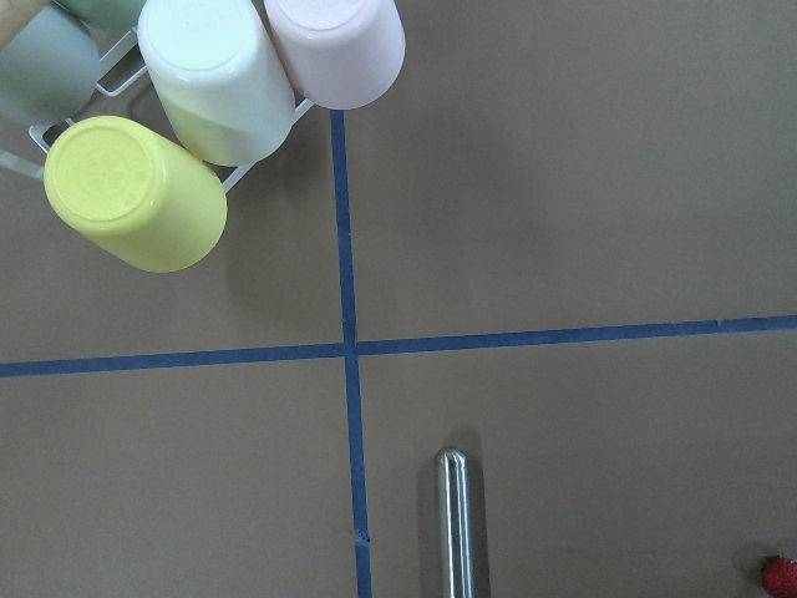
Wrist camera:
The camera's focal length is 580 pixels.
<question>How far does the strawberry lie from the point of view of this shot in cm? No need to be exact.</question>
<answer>About 39 cm.</answer>
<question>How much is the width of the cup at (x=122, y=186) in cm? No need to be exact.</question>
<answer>About 6 cm.</answer>
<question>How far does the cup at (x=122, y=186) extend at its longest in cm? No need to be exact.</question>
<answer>About 10 cm.</answer>
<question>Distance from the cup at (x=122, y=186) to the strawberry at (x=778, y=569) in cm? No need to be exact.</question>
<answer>About 47 cm.</answer>
